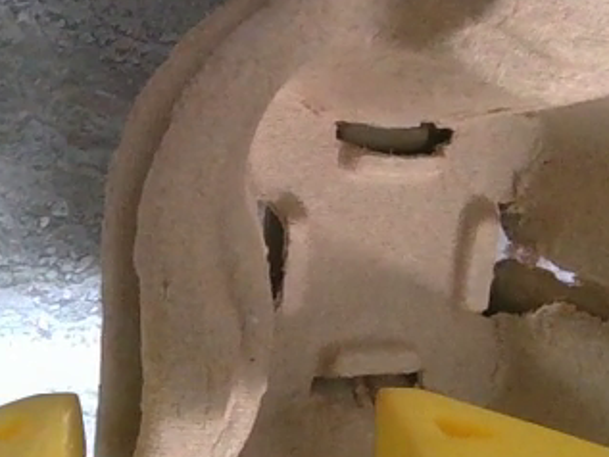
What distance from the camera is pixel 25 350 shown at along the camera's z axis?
135mm

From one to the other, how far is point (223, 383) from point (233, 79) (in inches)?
1.21

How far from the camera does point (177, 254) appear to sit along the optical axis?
0.247 ft

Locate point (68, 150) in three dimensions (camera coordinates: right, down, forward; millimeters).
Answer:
(-40, -13, 124)

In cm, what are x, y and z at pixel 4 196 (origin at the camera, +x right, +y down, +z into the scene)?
(-4.9, -0.5, 12.0)

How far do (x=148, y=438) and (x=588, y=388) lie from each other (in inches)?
2.94

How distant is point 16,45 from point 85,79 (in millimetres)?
14

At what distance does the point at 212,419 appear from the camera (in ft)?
0.259

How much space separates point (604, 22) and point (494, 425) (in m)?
0.045

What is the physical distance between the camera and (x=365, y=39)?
0.269ft

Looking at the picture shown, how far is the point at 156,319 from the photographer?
0.250 ft

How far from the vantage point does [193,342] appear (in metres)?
0.077

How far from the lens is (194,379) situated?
7.7cm

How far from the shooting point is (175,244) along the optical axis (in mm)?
75

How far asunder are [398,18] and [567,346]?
67 millimetres

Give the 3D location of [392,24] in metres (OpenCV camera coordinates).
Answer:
(0.010, -0.022, 0.082)

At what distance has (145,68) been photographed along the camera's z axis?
127 mm
